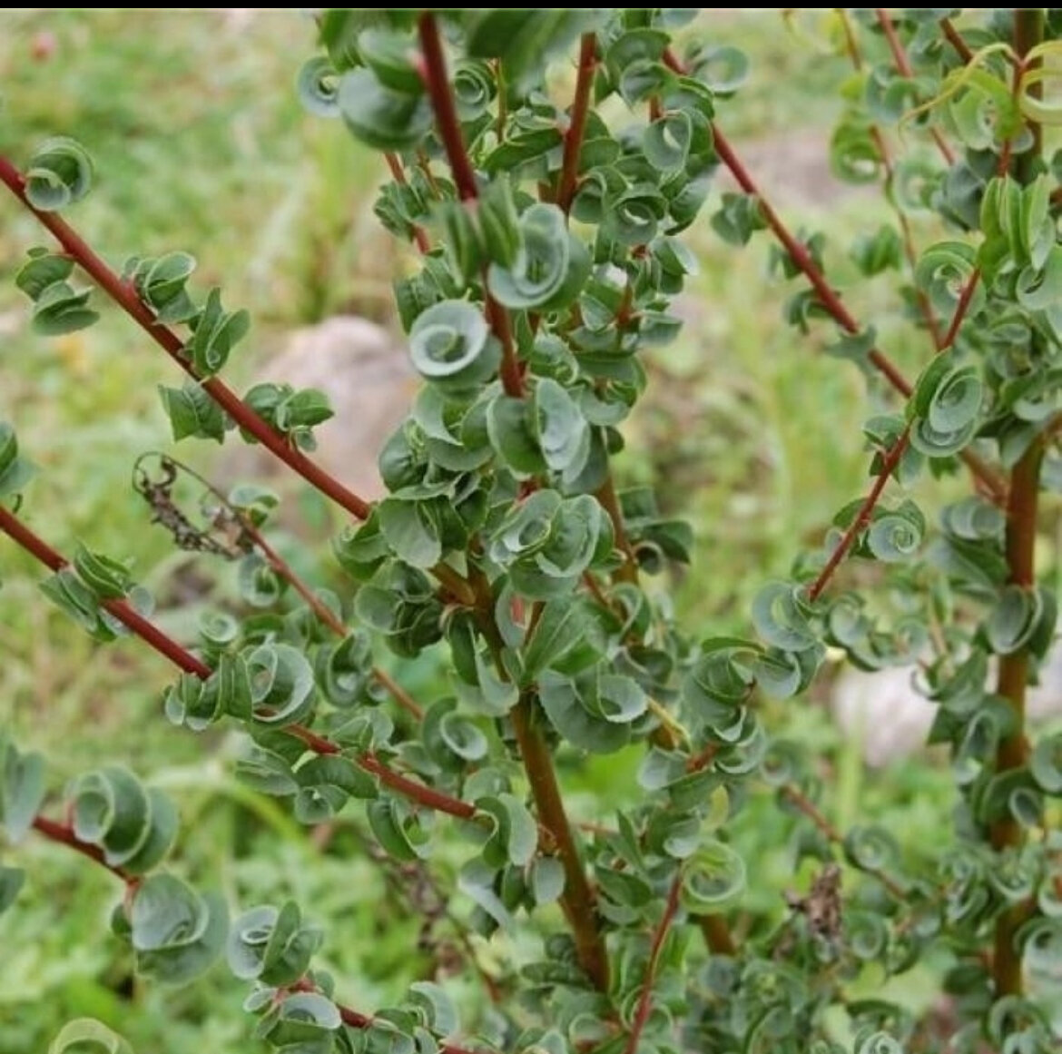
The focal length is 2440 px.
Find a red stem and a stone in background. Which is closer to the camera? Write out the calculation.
Red stem: at (830, 293), depth: about 103.2 cm
Stone in background: at (350, 393), depth: about 233.8 cm
Depths: 103.2 < 233.8
Answer: red stem
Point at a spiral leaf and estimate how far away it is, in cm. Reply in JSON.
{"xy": [175, 929], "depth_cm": 73.9}
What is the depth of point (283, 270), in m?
2.675
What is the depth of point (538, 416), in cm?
77.0
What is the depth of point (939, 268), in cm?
90.3
